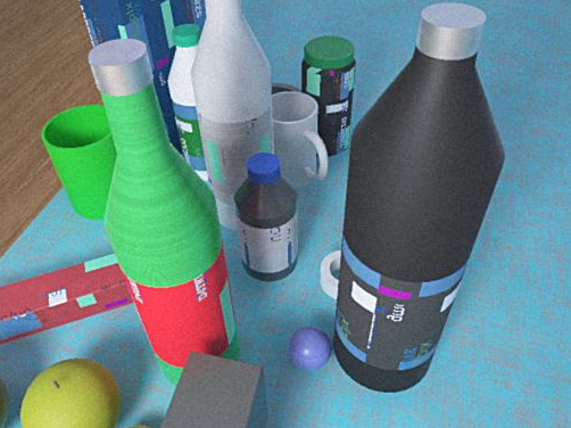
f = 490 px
How far is it from the mug at pixel (83,163) over to the bottle at pixel (415,204)? (in cm) Write numbers in words.

Thirty-nine centimetres.

what is distance of the bottle at pixel (415,204) to the camera
(in cm) Write numbers in words.

Twenty-eight centimetres.

Give the 3D distance separating the point at (520,321) and the point at (485,312). (in cm) Write numbers in words.

Three centimetres.

Which is the more distant of the mug at pixel (83,163) and the point at (380,207)?

The mug at pixel (83,163).

Depth reading at the point at (175,96)? (in cm) Write numbers in words.

Fifty-five centimetres.

